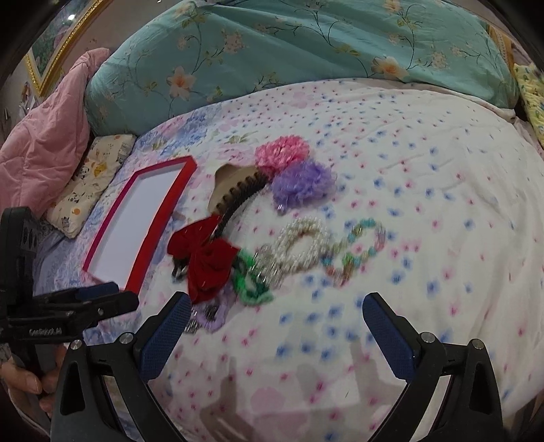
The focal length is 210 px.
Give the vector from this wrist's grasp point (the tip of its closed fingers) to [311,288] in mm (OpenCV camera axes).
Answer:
(32, 15, 59)

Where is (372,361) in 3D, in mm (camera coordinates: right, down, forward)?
(76, 100, 129)

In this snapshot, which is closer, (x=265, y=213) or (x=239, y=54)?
(x=265, y=213)

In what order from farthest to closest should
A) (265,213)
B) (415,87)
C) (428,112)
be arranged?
(415,87) → (428,112) → (265,213)

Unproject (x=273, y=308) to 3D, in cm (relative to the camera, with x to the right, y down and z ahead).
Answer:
(-0.2, 7.2, 19.1)

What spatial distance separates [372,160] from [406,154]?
0.184 ft

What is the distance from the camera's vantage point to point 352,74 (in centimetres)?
39.4

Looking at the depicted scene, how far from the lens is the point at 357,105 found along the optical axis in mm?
370

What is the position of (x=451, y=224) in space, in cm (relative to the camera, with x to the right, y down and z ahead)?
(18.8, -1.0, 16.6)

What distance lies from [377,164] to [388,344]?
243 millimetres

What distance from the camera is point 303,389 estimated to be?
0.13 meters

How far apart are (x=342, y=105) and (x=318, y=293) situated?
412 millimetres

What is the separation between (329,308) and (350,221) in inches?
3.78

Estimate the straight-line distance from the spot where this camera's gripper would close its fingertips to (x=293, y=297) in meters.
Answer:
0.07

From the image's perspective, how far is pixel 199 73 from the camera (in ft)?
1.38

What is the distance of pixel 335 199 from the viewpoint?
24.0 cm

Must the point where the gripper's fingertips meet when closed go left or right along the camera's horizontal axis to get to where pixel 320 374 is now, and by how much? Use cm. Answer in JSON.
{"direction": "right", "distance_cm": 3.4}

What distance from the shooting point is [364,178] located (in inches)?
9.69

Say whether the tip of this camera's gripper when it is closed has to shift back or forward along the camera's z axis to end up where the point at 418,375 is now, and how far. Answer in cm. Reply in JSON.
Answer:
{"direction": "back", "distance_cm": 8.3}

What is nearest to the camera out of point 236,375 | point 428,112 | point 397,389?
point 397,389

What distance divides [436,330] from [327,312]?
99mm

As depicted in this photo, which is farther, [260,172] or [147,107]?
[147,107]

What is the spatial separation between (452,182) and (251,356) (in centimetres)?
30.7

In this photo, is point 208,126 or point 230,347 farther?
point 208,126

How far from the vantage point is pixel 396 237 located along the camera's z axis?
0.604 feet

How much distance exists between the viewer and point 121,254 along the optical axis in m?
0.32

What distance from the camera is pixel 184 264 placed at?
0.26m
